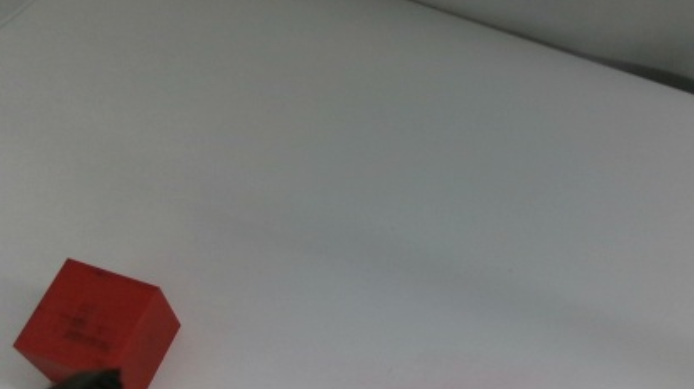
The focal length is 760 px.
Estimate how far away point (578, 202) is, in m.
0.48
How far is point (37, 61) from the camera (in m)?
0.52
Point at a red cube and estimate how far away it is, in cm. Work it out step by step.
Location: (101, 325)
Endpoints: (41, 302), (160, 361)
Size in the image = √((160 - 41)² + (361 - 302)²) = 133 px
Real size ≈ 6.7 cm
Depth = focal length · real size / size in the image = 760 · 6.7 / 133 = 38.3 cm
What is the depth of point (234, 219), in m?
0.46
